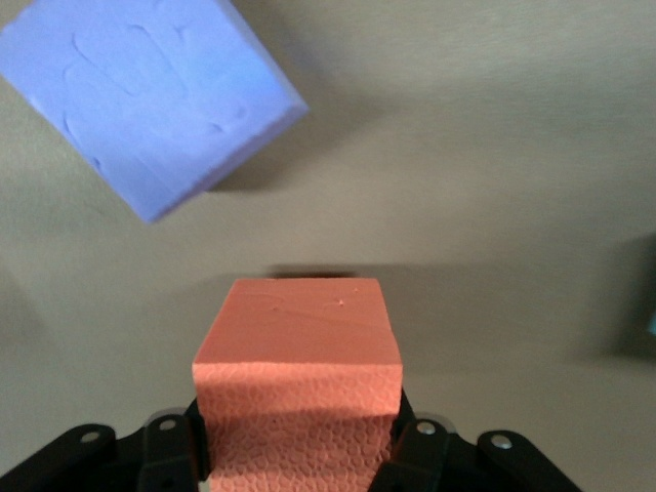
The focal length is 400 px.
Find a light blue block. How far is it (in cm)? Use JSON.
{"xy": [165, 91], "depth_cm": 10.7}
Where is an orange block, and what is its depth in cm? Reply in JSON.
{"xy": [297, 364], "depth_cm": 11.5}
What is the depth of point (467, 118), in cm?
16.5
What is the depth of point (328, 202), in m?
0.178
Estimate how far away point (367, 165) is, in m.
0.172
